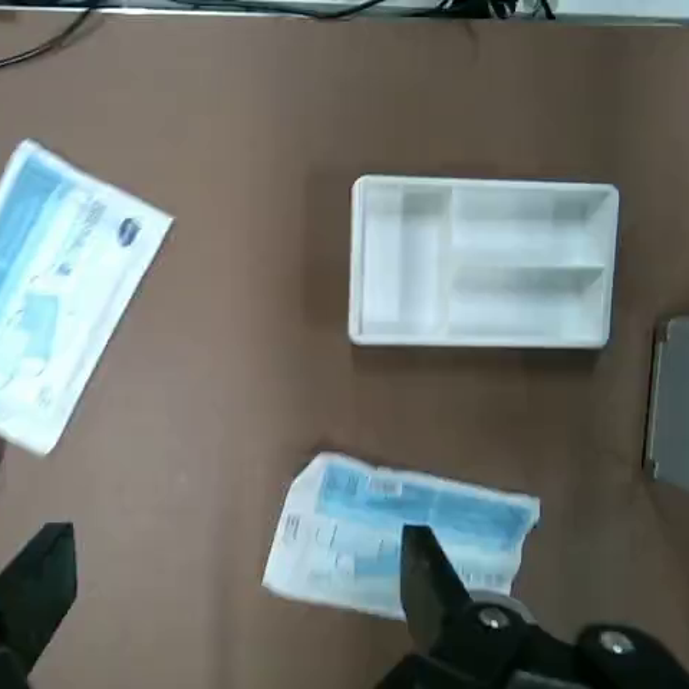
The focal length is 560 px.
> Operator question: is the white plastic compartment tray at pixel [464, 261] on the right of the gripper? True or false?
true
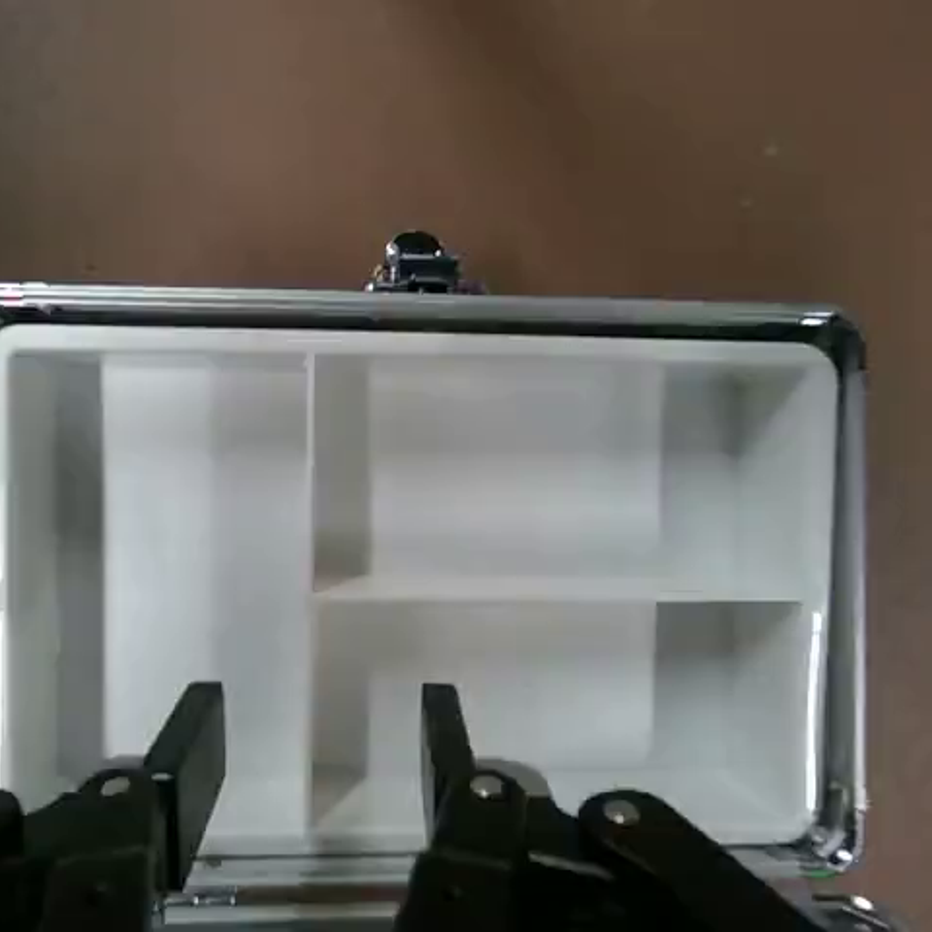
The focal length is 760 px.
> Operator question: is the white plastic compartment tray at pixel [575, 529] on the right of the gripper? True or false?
true
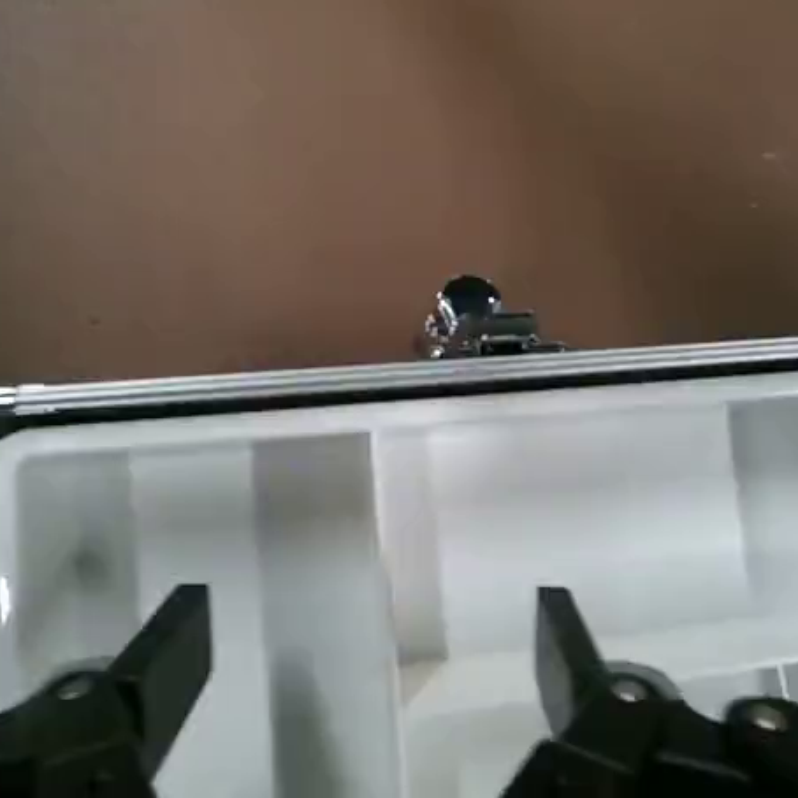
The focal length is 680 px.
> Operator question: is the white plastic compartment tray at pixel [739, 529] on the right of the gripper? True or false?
true
